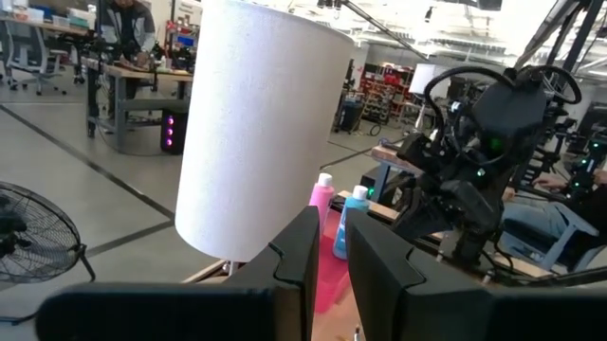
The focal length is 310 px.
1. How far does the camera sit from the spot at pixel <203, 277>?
0.51 metres
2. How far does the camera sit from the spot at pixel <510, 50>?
4.87 metres
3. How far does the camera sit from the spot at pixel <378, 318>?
0.07 metres
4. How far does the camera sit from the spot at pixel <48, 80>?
5.16 metres
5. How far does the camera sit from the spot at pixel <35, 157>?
2.84 metres
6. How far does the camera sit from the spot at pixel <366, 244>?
0.08 metres
